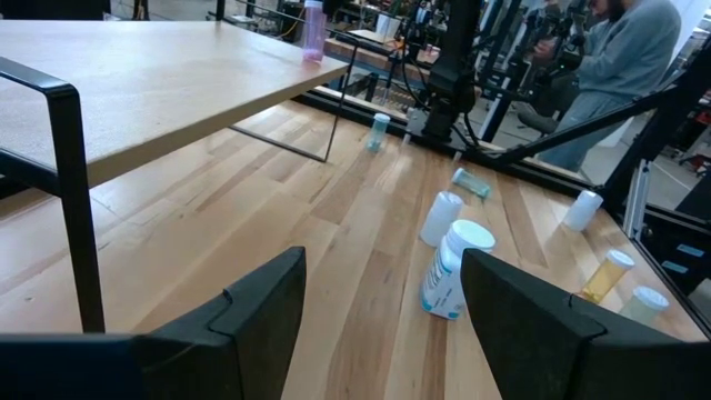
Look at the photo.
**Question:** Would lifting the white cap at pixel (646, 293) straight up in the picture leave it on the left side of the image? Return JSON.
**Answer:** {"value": "no"}

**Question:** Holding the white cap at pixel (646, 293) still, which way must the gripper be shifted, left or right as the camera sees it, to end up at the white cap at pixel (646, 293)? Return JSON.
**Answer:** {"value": "right"}

